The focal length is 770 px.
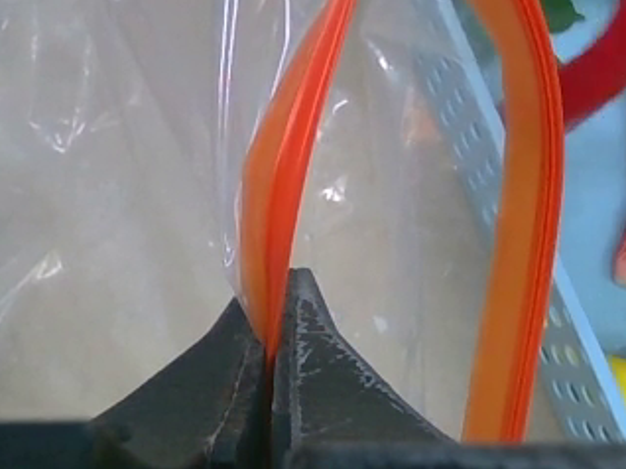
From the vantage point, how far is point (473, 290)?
1.094 ft

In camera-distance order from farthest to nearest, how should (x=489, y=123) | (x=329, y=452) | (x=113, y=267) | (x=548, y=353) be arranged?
1. (x=113, y=267)
2. (x=548, y=353)
3. (x=489, y=123)
4. (x=329, y=452)

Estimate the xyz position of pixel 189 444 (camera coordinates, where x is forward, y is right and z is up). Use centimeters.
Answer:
(7.2, -1.1, -1.9)

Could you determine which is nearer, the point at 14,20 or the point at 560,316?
the point at 560,316

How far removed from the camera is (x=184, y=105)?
33.6 cm

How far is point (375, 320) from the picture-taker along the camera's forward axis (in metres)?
0.329

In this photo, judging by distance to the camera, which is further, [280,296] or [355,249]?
[355,249]

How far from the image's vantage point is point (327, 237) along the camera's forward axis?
332 millimetres

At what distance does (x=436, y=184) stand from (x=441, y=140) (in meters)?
0.020

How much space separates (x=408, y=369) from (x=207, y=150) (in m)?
0.126

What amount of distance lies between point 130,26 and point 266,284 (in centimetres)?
25.7

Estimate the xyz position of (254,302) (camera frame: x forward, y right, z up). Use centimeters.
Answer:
(11.7, -0.9, -1.0)

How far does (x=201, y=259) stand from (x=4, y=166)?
0.093 m

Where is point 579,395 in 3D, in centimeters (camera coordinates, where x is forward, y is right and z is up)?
(27.7, 9.5, -5.7)

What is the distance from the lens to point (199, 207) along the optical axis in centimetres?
33.0

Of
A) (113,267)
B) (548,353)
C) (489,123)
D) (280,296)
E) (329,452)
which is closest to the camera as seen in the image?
(329,452)

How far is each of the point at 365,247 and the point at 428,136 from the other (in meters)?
0.058

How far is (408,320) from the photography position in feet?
1.081

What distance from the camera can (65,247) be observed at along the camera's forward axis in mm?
323

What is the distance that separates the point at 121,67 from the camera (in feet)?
1.103

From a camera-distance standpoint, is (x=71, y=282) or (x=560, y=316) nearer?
(x=560, y=316)

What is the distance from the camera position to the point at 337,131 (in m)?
0.339

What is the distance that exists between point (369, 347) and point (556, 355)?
0.077m
